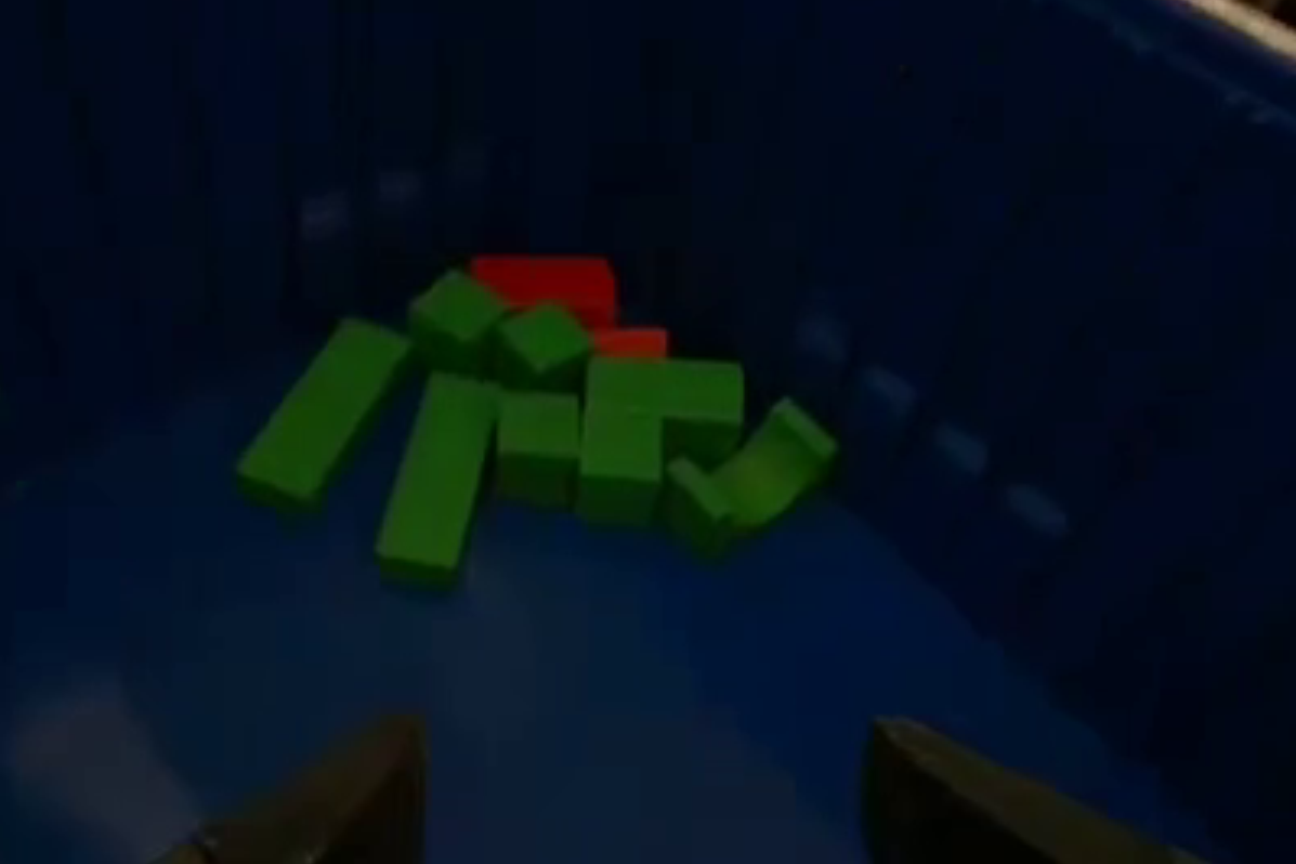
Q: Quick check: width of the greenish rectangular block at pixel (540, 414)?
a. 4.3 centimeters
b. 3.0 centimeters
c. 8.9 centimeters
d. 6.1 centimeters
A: b. 3.0 centimeters
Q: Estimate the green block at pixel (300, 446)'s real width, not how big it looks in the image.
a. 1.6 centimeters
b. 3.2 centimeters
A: b. 3.2 centimeters
